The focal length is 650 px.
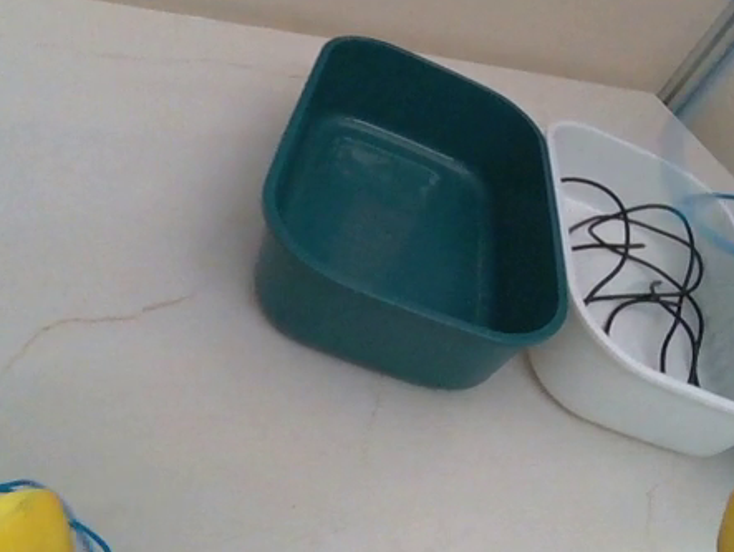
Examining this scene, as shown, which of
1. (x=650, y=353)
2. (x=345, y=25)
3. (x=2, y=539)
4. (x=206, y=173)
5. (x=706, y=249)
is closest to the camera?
(x=2, y=539)

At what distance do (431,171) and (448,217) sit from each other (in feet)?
0.162

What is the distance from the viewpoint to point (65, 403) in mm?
268

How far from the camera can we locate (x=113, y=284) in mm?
317

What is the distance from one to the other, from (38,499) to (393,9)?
1.879 ft

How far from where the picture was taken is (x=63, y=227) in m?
0.327

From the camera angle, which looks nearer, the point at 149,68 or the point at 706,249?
the point at 149,68

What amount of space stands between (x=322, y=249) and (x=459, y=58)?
365 millimetres

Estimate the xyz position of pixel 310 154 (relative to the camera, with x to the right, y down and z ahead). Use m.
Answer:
(-0.037, -0.081, 0.437)

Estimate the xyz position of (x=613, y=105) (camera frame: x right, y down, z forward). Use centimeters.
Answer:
(27.6, -19.1, 72.1)

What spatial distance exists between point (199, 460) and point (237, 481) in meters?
0.018

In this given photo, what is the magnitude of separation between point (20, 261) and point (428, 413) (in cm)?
21.0

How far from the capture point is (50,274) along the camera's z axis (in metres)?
0.307

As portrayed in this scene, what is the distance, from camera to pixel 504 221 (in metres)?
0.443

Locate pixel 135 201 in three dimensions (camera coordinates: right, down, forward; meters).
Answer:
(-0.126, -0.041, 0.357)

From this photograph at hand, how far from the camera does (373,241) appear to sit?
40.6 cm

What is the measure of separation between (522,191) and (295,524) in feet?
0.870

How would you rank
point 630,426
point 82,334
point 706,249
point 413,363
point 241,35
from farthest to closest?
1. point 241,35
2. point 706,249
3. point 630,426
4. point 413,363
5. point 82,334

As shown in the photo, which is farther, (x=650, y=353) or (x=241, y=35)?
(x=241, y=35)

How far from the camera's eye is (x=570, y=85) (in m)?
0.710

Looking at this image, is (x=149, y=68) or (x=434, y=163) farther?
(x=434, y=163)

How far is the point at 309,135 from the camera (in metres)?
0.439

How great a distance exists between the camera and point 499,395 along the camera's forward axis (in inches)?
14.20
